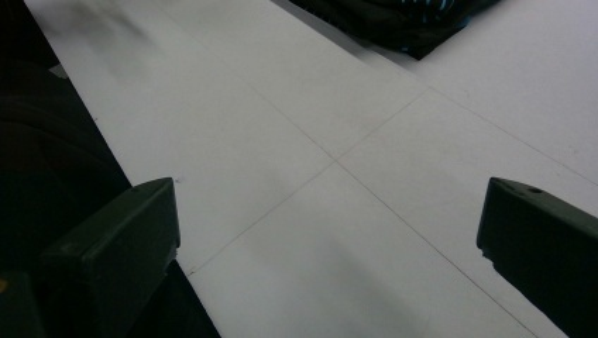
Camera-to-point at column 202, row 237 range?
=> Close to 17.6 cm.
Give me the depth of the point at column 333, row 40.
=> The camera is 25.8 cm from the point at column 333, row 40.
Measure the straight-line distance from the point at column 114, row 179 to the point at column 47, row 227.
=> Just about 5.3 cm.
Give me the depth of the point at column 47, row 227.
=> Roughly 16.5 cm.
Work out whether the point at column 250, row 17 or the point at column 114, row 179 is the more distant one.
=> The point at column 250, row 17 is more distant.
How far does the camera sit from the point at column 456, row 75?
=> Depth: 22.3 cm.
